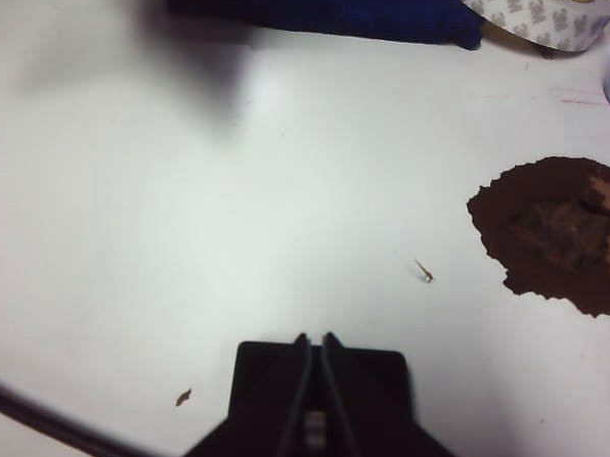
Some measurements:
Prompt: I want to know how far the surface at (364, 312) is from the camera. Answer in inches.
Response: 6.8 in.

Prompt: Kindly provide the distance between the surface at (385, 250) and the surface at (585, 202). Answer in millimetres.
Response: 111 mm.

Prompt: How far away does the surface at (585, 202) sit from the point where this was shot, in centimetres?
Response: 22.6 cm.

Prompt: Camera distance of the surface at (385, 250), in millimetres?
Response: 190 mm.

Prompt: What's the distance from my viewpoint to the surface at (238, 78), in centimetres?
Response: 24.6 cm.

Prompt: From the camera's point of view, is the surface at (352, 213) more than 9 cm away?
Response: Yes.

